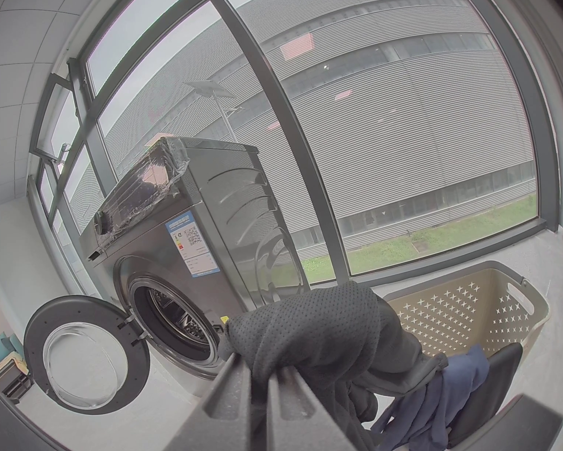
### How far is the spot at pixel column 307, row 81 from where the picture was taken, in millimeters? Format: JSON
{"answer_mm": 842}

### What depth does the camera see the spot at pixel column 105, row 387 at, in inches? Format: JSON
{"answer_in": 11.6}

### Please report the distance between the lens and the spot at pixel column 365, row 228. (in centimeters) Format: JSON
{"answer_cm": 100.9}

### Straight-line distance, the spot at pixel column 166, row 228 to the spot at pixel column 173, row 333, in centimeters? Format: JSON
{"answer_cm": 48.1}

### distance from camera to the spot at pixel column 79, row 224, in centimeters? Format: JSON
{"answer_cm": 168.2}

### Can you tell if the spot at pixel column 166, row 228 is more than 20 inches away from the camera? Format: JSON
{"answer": false}

